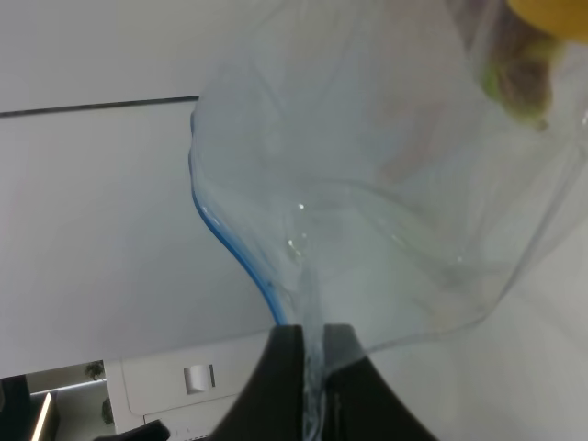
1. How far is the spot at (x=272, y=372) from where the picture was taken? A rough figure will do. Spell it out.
four inches
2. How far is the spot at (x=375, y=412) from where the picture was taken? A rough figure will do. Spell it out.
three inches
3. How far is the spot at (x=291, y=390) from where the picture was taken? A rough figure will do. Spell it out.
three inches
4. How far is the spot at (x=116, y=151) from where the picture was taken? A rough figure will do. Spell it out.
nineteen inches
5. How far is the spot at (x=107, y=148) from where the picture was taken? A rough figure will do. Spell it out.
nineteen inches
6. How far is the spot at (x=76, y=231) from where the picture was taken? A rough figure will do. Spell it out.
twenty inches
